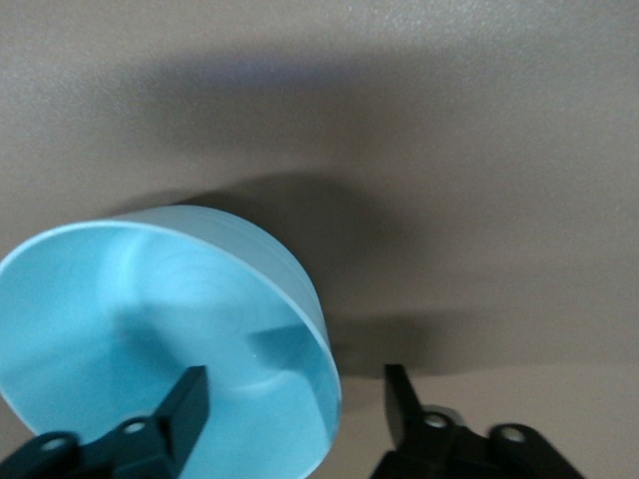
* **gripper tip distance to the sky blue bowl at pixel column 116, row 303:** 3.3 inches.
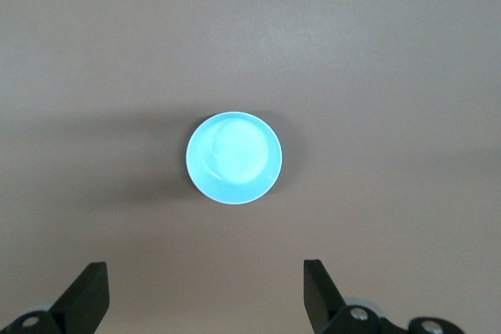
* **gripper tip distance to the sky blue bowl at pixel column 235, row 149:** 11.6 inches.
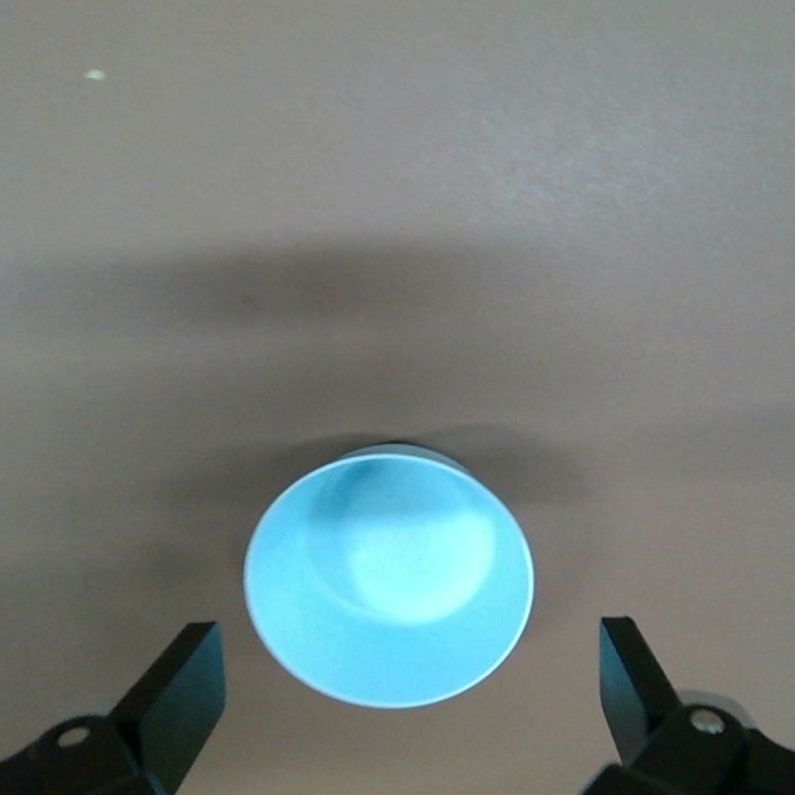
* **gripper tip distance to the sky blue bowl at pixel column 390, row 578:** 5.9 inches.
